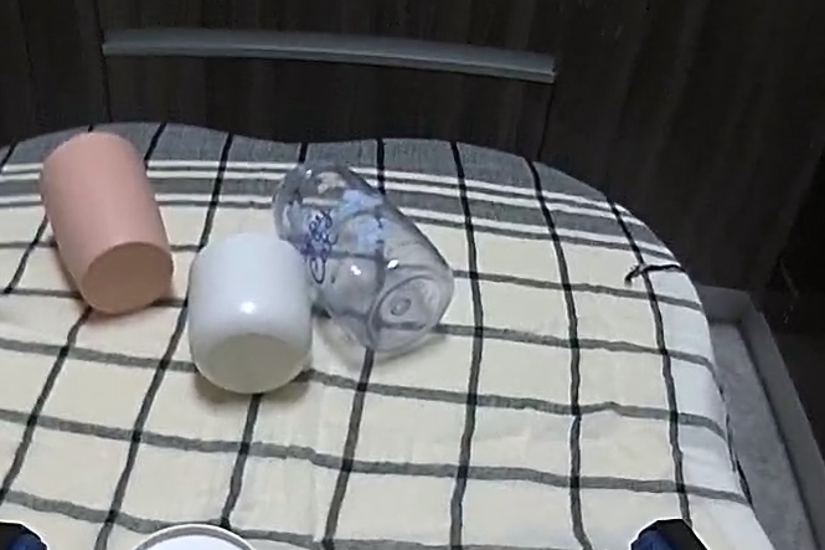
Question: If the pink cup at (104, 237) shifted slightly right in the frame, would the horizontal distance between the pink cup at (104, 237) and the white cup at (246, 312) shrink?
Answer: yes

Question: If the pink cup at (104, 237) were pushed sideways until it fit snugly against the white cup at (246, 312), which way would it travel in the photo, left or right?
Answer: right

